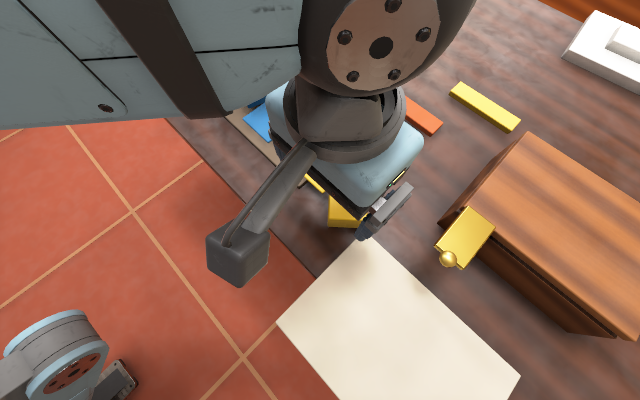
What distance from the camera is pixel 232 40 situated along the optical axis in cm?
7.0

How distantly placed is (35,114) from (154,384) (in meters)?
1.160

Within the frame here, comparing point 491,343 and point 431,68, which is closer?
point 491,343

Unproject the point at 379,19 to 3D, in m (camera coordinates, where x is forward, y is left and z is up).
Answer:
(0.065, -0.016, 0.047)

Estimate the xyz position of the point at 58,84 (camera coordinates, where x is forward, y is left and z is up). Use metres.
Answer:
(0.077, 0.081, 0.036)

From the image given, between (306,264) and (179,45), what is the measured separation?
26.5 centimetres

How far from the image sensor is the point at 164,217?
3.643ft

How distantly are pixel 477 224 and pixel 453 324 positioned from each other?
11.8 centimetres

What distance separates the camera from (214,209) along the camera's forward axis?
3.700 feet

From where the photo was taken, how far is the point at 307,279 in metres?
1.021

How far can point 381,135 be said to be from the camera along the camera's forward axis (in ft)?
0.424

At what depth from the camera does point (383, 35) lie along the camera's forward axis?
0.226 feet

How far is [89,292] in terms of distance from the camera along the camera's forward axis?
99.1 cm

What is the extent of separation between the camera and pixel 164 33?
0.212ft

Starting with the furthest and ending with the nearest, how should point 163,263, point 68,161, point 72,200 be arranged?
point 68,161 → point 72,200 → point 163,263

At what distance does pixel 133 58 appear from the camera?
72mm

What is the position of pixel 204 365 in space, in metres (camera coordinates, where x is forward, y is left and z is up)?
(0.905, 0.423, -0.606)

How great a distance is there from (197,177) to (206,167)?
6.4 cm

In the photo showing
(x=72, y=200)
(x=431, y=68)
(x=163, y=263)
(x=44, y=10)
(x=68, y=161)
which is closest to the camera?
(x=44, y=10)

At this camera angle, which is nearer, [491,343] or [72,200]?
[491,343]

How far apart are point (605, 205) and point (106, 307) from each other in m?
1.409

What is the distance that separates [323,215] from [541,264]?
232 millimetres
